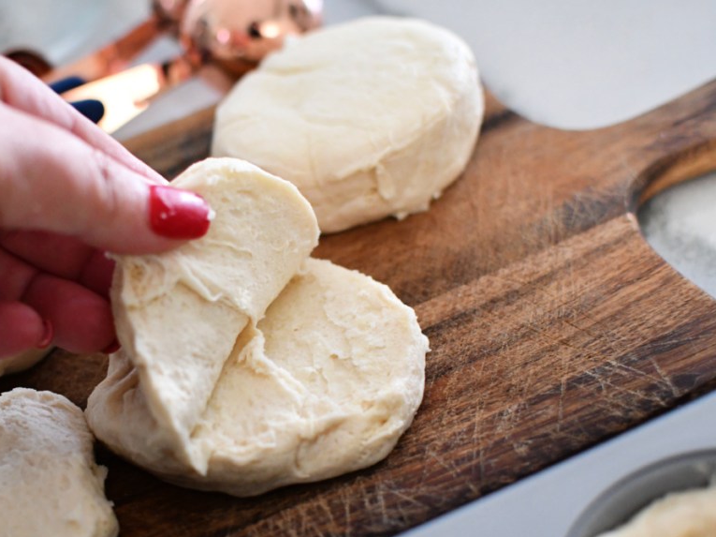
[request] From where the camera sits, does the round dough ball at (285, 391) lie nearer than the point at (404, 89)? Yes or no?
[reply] yes
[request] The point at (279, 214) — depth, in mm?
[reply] 247 millimetres
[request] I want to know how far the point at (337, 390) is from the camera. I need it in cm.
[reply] 24.4 centimetres
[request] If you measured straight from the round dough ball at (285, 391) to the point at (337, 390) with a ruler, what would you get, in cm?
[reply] 1.1 centimetres
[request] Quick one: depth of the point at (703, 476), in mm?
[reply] 234 millimetres
